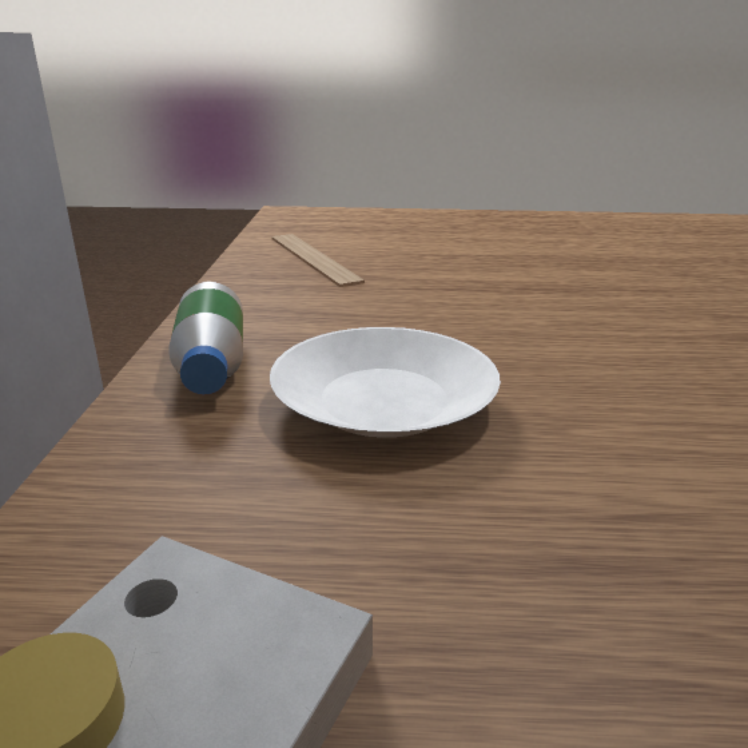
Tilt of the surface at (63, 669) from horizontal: 0 deg
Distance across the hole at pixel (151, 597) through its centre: 0.8 inches
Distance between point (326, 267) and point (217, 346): 11.4 inches
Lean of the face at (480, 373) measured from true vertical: 55 deg
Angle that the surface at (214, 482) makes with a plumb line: 90 deg
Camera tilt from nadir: 63 deg
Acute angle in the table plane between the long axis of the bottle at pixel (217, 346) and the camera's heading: 10 deg
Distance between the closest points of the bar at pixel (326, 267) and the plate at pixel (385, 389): 6.5 inches
